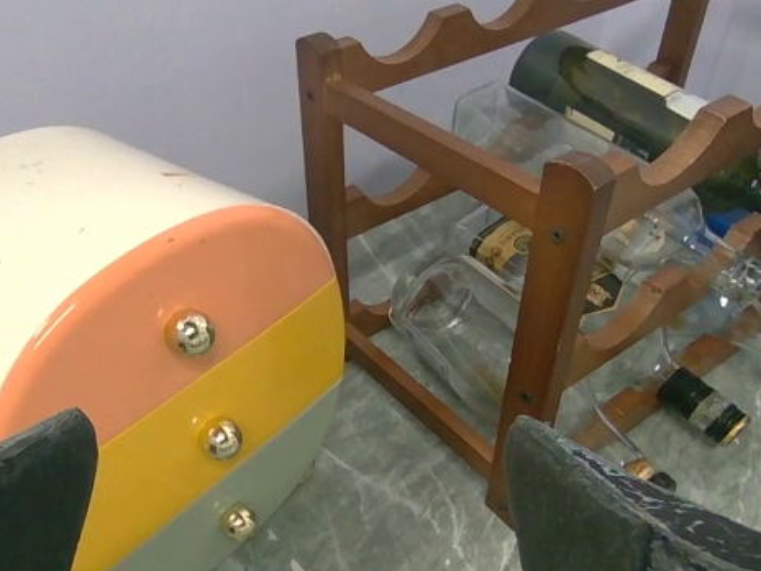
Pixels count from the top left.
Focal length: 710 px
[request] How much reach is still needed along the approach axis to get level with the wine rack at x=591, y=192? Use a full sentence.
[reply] Along the tool axis, the wine rack at x=591, y=192 sits beyond the tool tip by 0.166 m.
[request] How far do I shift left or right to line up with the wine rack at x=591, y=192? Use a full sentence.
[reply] The horizontal offset in the image from the tool tip to the wine rack at x=591, y=192 is 0.120 m to the right.
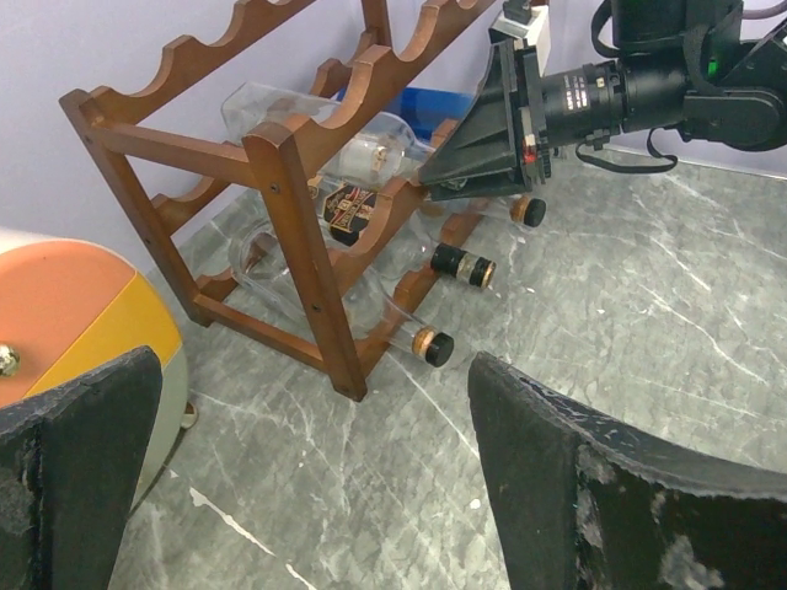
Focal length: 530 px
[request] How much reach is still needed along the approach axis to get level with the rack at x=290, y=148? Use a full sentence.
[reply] Along the tool axis, the rack at x=290, y=148 sits beyond the tool tip by 0.178 m.
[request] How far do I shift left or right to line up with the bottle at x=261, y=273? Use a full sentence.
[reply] The horizontal offset in the image from the tool tip to the bottle at x=261, y=273 is 0.076 m to the left.
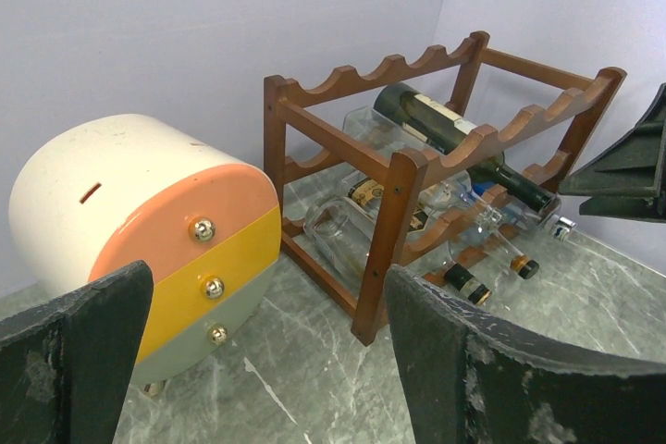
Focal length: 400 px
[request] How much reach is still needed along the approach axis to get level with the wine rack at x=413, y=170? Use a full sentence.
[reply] Along the tool axis, the wine rack at x=413, y=170 sits beyond the tool tip by 0.171 m.
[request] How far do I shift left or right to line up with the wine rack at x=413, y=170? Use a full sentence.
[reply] The horizontal offset in the image from the tool tip to the wine rack at x=413, y=170 is 0.115 m to the right.
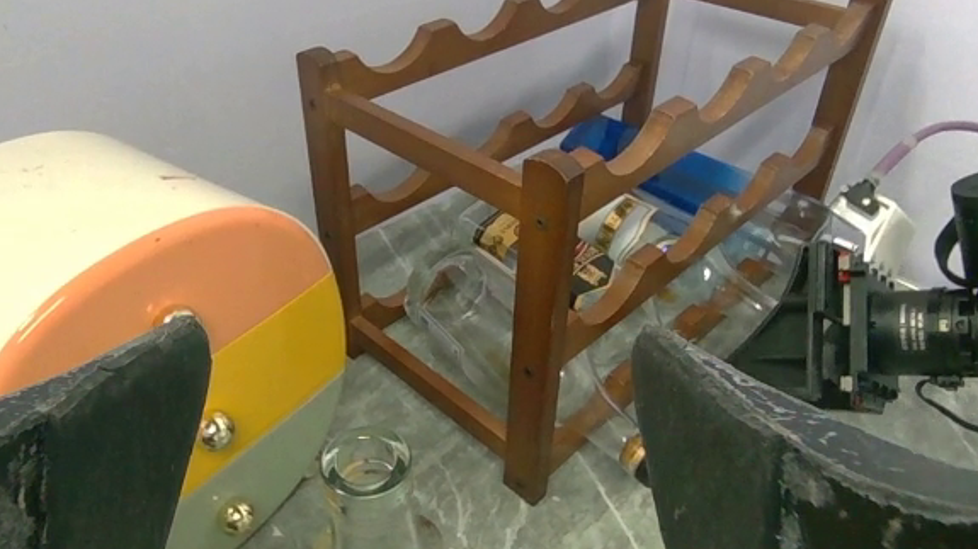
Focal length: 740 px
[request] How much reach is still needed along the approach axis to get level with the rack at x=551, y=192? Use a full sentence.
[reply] Along the tool axis, the rack at x=551, y=192 sits beyond the tool tip by 0.177 m.
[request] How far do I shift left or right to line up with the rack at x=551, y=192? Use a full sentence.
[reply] The horizontal offset in the image from the tool tip to the rack at x=551, y=192 is 0.057 m to the right.
